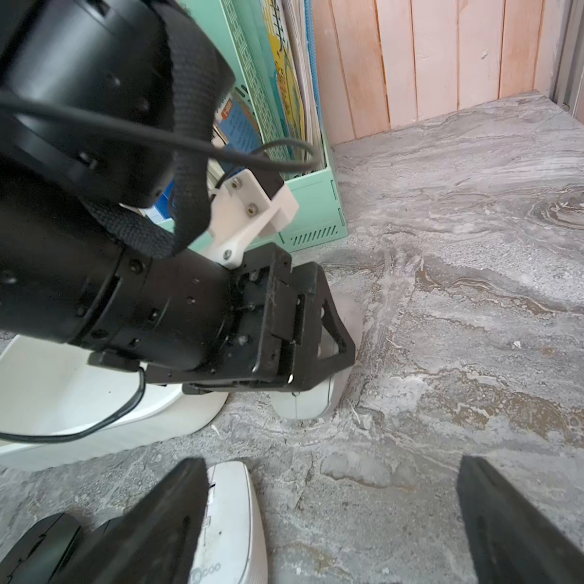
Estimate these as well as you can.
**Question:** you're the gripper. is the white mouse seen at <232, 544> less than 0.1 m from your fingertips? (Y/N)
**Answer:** N

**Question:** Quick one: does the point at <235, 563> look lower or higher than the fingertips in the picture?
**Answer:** lower

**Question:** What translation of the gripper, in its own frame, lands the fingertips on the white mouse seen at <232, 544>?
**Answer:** left: 0.070 m, then down: 0.138 m, then forward: 0.054 m

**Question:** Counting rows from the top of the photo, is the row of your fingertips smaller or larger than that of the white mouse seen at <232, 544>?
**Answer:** smaller

